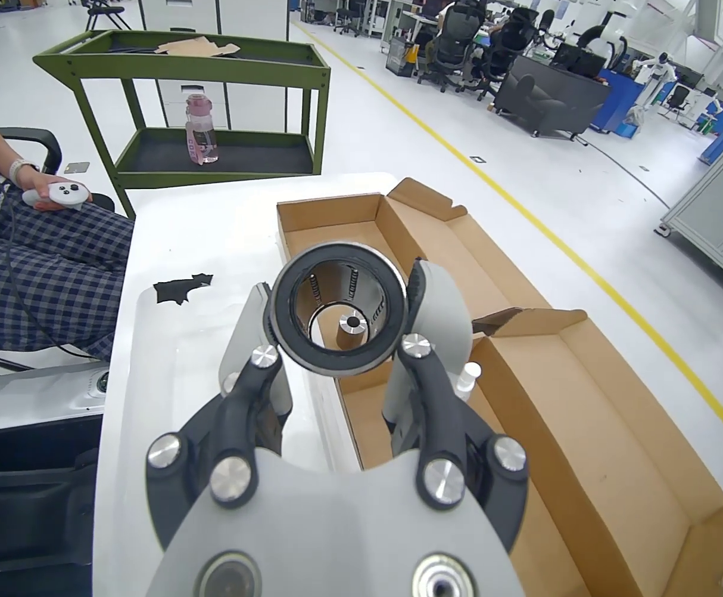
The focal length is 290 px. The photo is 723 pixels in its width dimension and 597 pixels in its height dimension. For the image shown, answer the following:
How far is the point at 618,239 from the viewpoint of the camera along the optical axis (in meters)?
1.927

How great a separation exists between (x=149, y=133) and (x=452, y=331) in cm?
138.6

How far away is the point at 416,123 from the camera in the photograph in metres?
2.616

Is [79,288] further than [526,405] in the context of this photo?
Yes

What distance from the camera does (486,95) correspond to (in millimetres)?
3775

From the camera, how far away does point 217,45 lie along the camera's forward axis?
83.9 cm

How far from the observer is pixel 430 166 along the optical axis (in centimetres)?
211.9

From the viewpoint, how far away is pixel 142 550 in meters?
0.254

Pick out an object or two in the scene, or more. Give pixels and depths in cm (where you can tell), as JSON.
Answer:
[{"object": "metal sleeve", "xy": [339, 308]}, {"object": "pink bottle", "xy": [203, 129], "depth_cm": 91.4}, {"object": "green cart", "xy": [175, 58], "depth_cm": 59.4}]

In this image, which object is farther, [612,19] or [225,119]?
[612,19]

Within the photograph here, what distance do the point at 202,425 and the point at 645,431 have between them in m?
0.582

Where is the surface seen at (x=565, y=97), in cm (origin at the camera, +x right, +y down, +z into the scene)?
(200.9, -196.5, 260.3)

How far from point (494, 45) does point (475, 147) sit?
210.9cm

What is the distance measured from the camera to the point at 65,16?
3.069 metres

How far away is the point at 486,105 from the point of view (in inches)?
134.97

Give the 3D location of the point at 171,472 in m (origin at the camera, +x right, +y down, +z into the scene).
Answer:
(-0.044, 0.040, 0.063)

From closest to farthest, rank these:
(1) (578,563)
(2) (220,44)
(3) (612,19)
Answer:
(1) (578,563), (2) (220,44), (3) (612,19)

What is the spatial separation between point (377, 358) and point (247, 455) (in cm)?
5.4
